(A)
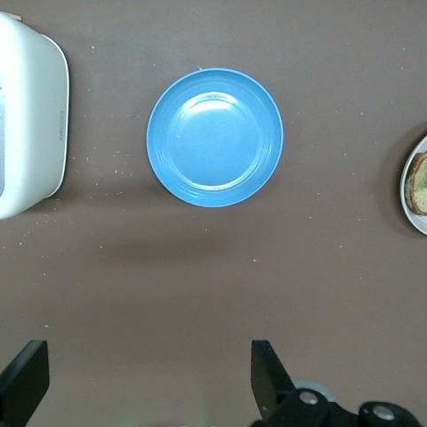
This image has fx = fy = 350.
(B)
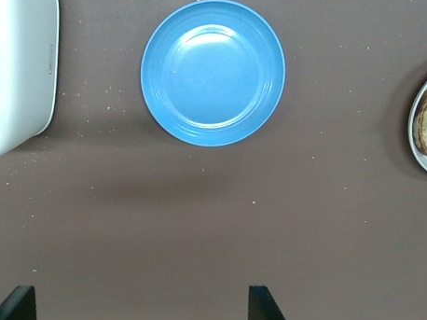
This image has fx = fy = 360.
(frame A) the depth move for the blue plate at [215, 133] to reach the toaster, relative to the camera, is closer
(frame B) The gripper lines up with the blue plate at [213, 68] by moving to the right.
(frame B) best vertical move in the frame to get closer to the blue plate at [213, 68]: up
